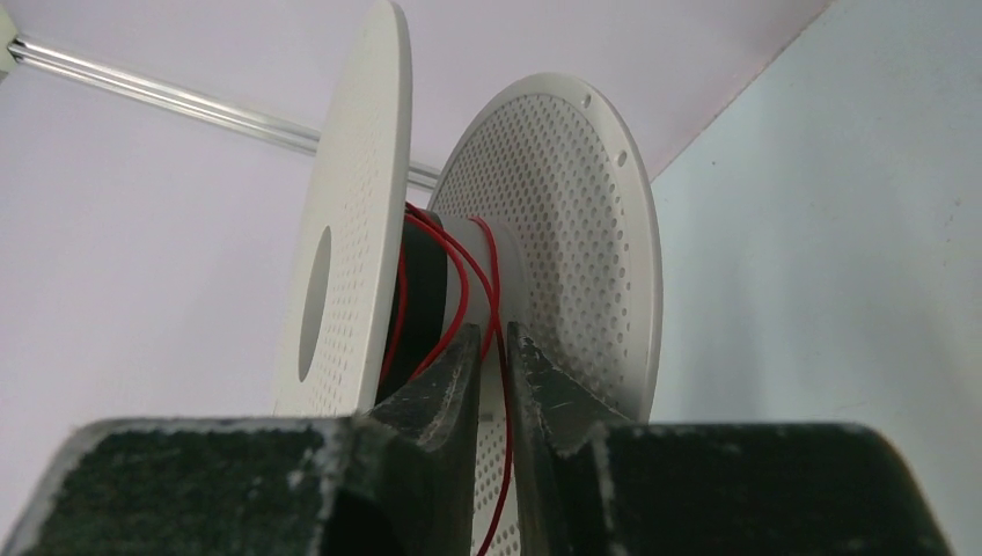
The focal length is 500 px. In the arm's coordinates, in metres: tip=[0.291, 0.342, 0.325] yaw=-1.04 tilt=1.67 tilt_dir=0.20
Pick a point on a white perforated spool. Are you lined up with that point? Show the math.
White perforated spool: at (543, 173)
Going straight down, the gripper lands at: (493, 337)
Error right in the picture ~ 0.041 m
Error up in the picture ~ 0.040 m
Picture right, in the arm's axes = (cos(yaw), sin(yaw)) = (cos(-1.04), sin(-1.04)) = (0.506, -0.862)
Picture up, in the arm's axes = (-sin(yaw), cos(yaw)) = (0.862, 0.506)
Move = error right * picture right + error up * picture up = 0.041 * (0.506, -0.862) + 0.040 * (0.862, 0.506) = (0.055, -0.015) m
Target = tip + move = (0.291, 0.342) + (0.055, -0.015) = (0.346, 0.327) m
Length of the move = sqrt(0.055**2 + (-0.015)**2) = 0.057 m
Lined up (within 0.02 m)? 0.057 >= 0.02, so no
